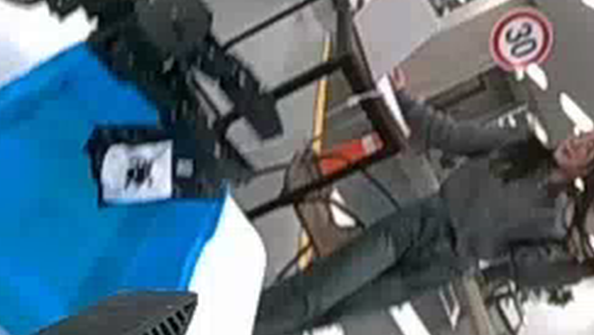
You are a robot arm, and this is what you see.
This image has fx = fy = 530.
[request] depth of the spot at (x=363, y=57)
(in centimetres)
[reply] Maybe 150.6 cm.
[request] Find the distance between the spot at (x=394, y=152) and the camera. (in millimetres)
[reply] 1560 mm or so.
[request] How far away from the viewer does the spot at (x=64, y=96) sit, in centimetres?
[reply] Estimated at 61.3 cm.
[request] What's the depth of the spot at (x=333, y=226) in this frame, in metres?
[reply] Roughly 2.302 m.
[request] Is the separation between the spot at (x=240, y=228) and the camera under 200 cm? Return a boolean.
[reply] True
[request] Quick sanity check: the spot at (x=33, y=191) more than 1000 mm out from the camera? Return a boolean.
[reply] False
